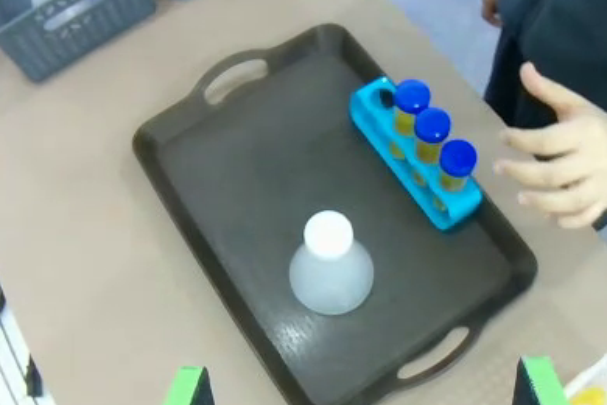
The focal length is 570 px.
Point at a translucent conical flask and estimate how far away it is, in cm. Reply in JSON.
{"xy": [330, 265], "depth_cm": 48.2}
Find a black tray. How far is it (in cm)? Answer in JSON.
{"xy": [232, 173], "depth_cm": 61.1}
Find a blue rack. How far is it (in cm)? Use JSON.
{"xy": [416, 161], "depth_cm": 55.9}
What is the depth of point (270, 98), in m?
0.64
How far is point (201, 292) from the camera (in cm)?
56.9
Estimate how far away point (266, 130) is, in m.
0.63
